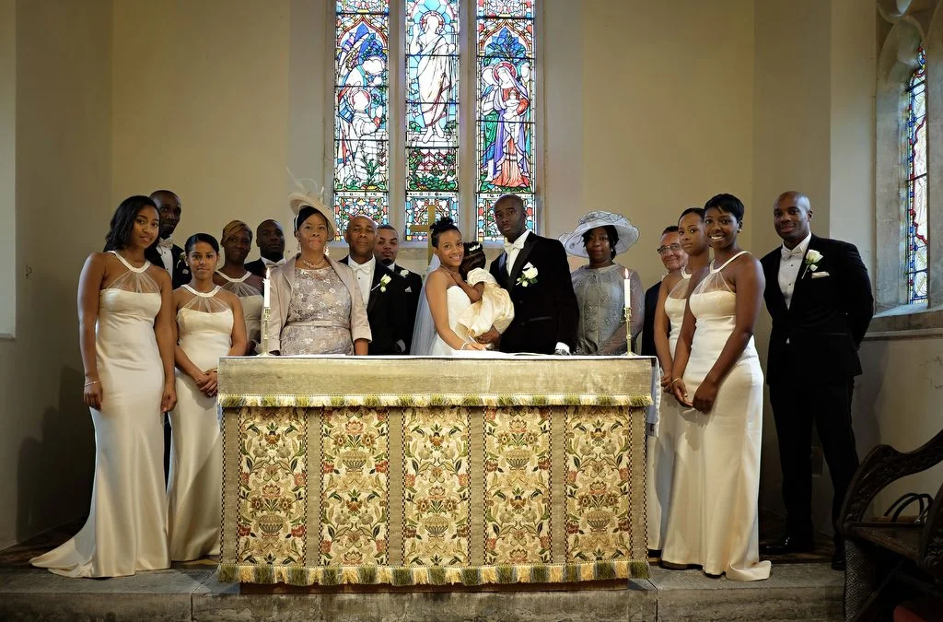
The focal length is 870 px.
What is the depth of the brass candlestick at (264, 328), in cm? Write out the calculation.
Opposite edges: (265, 306), (264, 355)
True size ≈ 23.9 cm
Size in the image = sqrt((265 - 264)^2 + (355 - 306)^2) = 49 px
Depth = focal length * true size / size in the image = 870 * 23.9 / 49 = 424.3 cm
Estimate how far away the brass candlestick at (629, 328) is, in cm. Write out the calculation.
Opposite edges: (628, 306), (630, 355)
True size ≈ 23.4 cm
Size in the image = sqrt((630 - 628)^2 + (355 - 306)^2) = 49 px
Depth = focal length * true size / size in the image = 870 * 23.4 / 49 = 415.5 cm
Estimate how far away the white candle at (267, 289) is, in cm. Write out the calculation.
Opposite edges: (267, 266), (266, 308)
True size ≈ 19.3 cm
Size in the image = sqrt((267 - 266)^2 + (308 - 266)^2) = 42 px
Depth = focal length * true size / size in the image = 870 * 19.3 / 42 = 399.8 cm
